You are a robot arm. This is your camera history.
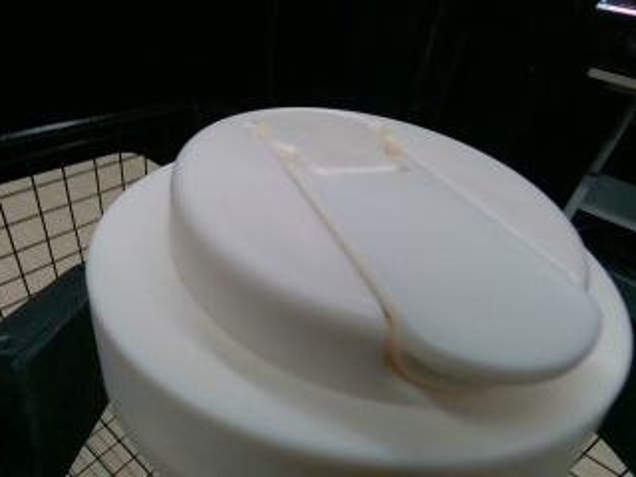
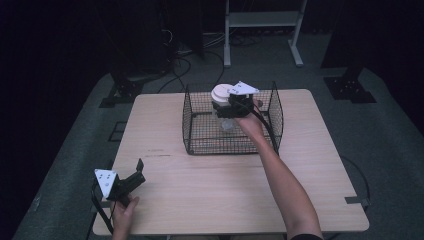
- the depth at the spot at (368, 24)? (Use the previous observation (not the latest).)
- Around 4.5 ft
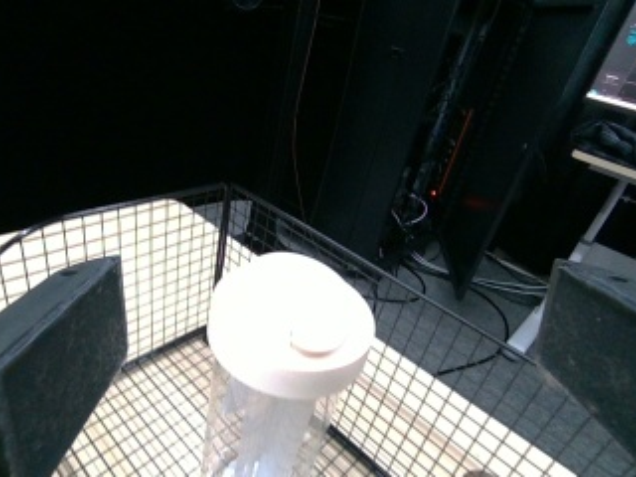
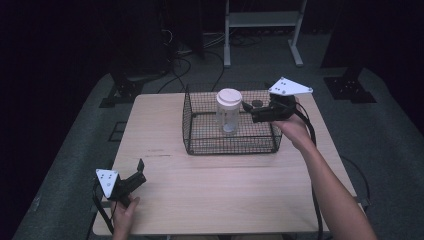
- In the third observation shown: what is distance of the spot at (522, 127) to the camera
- Around 4.9 ft
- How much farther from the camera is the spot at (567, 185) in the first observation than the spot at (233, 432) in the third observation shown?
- 4.6 ft
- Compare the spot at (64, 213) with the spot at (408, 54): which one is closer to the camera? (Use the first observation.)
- The spot at (64, 213)
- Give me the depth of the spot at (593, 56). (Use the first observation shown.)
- Around 3.8 ft
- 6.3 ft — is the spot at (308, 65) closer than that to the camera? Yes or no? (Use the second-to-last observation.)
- Yes
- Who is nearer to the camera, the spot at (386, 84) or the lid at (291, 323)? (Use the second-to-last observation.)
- The lid at (291, 323)
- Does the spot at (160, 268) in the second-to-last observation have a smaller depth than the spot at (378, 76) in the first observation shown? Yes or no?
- Yes
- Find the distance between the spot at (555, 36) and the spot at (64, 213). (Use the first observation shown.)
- Around 4.4 ft
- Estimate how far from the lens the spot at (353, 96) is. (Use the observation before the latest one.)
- Around 5.3 ft
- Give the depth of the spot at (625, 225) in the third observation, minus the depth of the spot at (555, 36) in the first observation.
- 1.4 ft
